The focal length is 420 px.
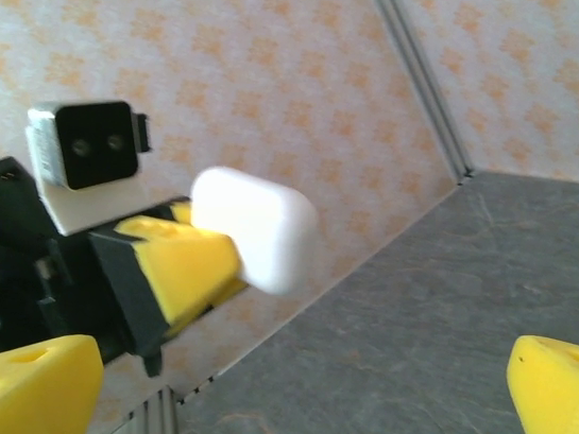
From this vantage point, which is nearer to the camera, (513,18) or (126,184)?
(126,184)

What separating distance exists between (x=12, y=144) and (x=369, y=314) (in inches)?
23.10

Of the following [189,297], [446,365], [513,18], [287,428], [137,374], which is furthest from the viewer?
[137,374]

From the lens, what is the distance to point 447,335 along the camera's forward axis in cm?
51.5

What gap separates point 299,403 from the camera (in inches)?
21.92

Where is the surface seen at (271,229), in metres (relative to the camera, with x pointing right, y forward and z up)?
(-0.006, 0.150, -0.004)

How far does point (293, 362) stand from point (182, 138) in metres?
0.40

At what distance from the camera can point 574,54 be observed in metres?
0.53

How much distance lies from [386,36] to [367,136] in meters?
0.19

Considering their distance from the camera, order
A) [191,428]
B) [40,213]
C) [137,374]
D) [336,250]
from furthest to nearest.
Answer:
[336,250]
[137,374]
[191,428]
[40,213]

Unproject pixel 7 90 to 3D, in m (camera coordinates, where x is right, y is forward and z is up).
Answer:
(-0.407, 0.601, 0.183)

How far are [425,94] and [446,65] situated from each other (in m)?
0.07

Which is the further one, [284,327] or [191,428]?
[284,327]

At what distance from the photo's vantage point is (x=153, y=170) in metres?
0.69

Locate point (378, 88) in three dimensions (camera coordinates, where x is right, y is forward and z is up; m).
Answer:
(0.174, 0.793, 0.251)

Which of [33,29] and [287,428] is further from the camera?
[33,29]

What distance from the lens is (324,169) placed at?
78.9 cm

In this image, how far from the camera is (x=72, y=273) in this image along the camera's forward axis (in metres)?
0.19

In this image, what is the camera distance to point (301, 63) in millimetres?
734

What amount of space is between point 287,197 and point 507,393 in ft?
1.27

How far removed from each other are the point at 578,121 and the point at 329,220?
438mm

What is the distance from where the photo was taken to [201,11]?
26.12 inches

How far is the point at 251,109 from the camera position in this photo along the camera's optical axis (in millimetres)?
722
